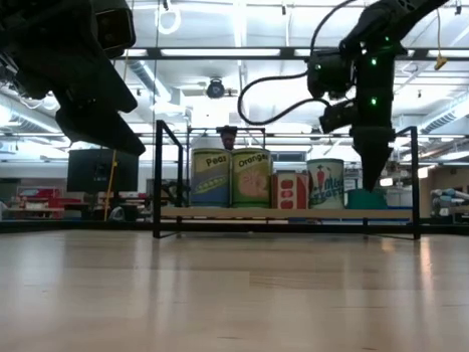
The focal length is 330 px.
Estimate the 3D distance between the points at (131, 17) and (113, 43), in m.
0.034
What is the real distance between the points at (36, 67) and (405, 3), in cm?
49.5
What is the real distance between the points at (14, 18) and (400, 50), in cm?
47.0
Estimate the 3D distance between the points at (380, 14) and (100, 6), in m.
0.391
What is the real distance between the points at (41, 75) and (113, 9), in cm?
8.4
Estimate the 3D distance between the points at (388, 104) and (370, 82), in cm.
4.3
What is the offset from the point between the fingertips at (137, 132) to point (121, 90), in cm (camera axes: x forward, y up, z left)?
-3.7, 2.4, -0.1
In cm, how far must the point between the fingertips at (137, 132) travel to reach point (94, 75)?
5.6
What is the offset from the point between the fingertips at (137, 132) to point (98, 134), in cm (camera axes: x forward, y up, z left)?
3.3, 0.3, 4.7
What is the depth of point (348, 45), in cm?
51.0
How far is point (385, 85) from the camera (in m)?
0.496
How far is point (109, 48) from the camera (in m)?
0.316
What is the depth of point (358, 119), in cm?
51.1
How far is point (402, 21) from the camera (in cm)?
48.5
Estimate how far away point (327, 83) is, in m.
0.533
